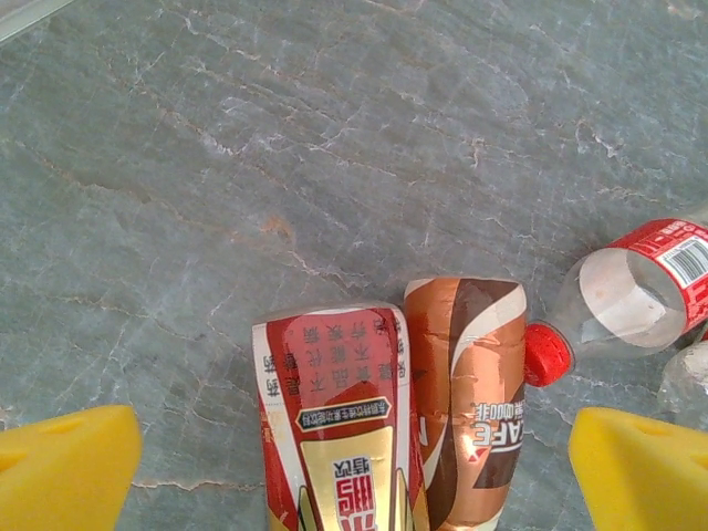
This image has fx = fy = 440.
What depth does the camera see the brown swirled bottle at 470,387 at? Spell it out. seven inches
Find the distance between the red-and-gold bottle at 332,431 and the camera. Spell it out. six inches
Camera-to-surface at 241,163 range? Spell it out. ten inches
